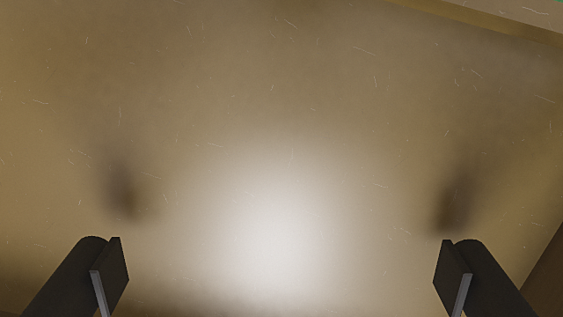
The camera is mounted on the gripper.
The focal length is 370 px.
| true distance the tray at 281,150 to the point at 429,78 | 4.6cm |
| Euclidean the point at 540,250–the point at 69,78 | 15.5cm |
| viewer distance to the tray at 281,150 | 11.2cm |
